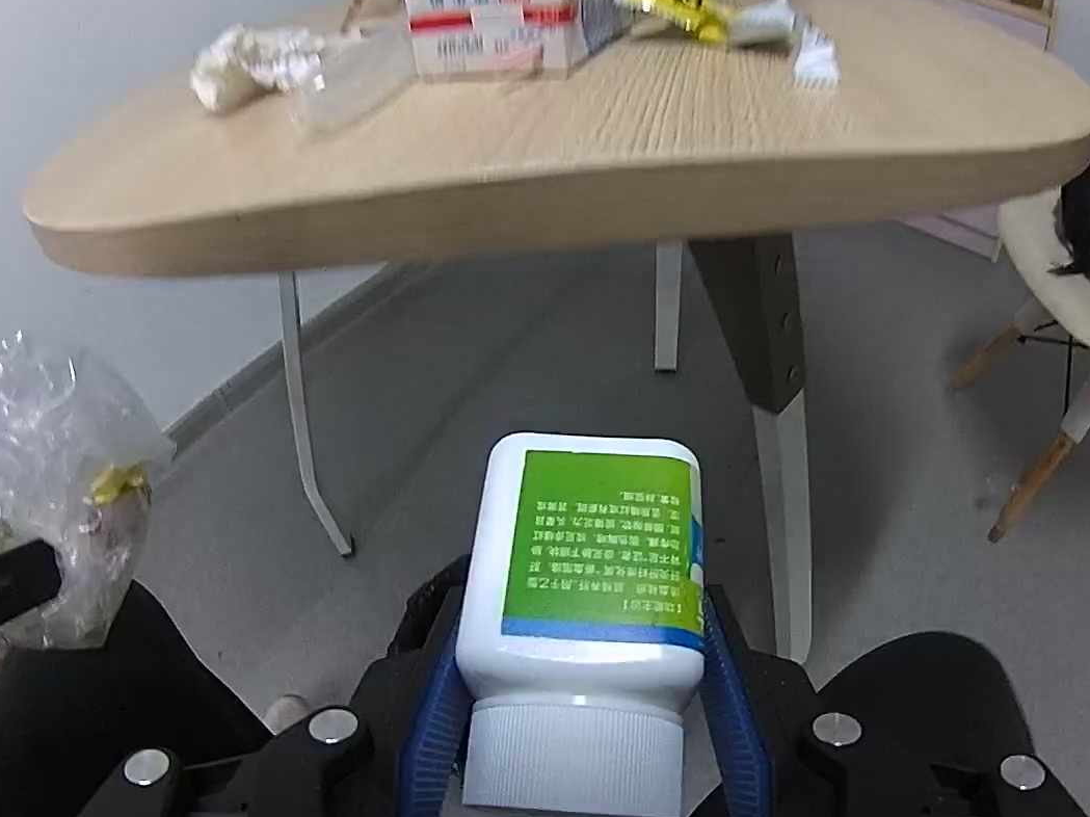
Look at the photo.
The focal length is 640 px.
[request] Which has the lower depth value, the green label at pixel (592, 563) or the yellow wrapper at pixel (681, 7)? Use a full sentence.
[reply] Between the green label at pixel (592, 563) and the yellow wrapper at pixel (681, 7), the one more in the foreground is the green label.
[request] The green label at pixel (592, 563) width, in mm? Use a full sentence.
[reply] The physical width of the green label at pixel (592, 563) comes out to 30 mm.
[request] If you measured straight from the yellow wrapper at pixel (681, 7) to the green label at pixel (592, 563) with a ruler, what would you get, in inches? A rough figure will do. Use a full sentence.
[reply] The actual distance between the yellow wrapper at pixel (681, 7) and the green label at pixel (592, 563) is close to 10 in.
